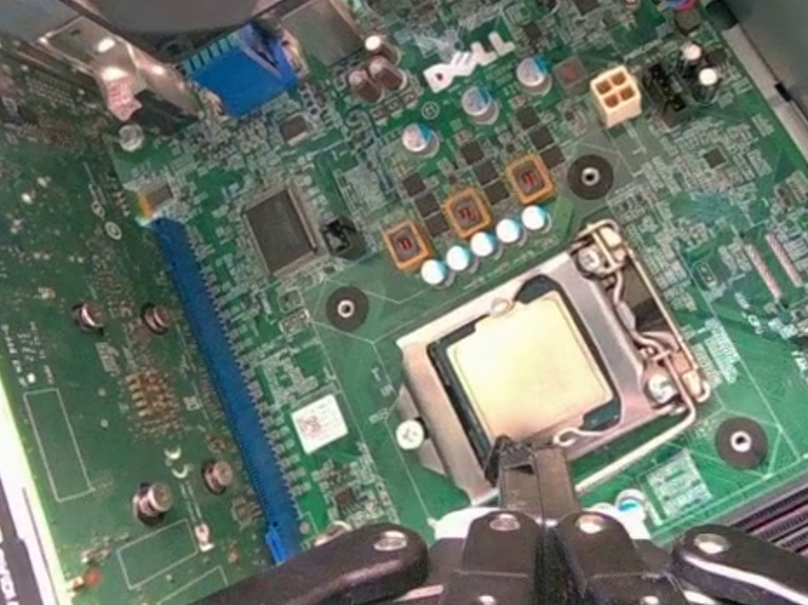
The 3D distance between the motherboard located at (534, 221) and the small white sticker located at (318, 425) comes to 3.1 in.
